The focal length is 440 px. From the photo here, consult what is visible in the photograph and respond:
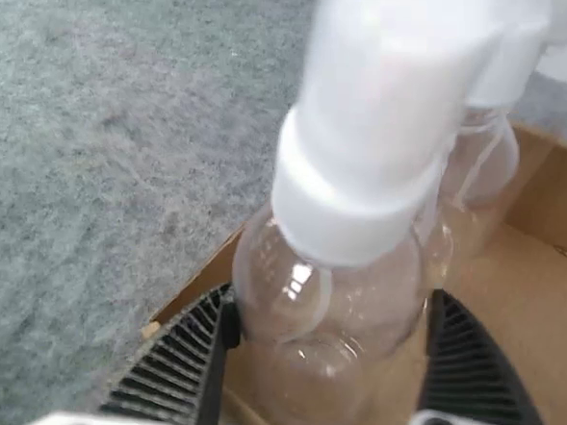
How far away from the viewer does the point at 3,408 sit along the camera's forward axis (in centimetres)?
18.5

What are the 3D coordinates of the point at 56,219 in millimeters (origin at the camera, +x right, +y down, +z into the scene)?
(-127, 4, 244)

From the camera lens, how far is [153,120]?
0.952 ft

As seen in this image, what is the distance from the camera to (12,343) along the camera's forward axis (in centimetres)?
19.9

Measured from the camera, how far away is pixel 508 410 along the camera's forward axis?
0.255ft

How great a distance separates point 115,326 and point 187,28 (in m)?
0.235

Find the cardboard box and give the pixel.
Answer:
(557,207)

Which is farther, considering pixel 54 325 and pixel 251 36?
pixel 251 36

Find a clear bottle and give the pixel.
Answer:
[317,293]

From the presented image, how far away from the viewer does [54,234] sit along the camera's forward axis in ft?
0.782

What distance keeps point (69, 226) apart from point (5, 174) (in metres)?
0.058

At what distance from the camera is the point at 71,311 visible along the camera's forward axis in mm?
213

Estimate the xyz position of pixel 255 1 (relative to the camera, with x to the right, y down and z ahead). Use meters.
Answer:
(-0.023, -0.176, 0.361)

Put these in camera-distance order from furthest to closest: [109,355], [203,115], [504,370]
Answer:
1. [203,115]
2. [109,355]
3. [504,370]

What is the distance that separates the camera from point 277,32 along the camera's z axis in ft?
1.127

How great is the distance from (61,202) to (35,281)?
5.2 cm

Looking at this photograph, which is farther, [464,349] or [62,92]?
[62,92]

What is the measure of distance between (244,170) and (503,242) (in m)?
0.157

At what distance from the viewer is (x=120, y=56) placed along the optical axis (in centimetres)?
31.7
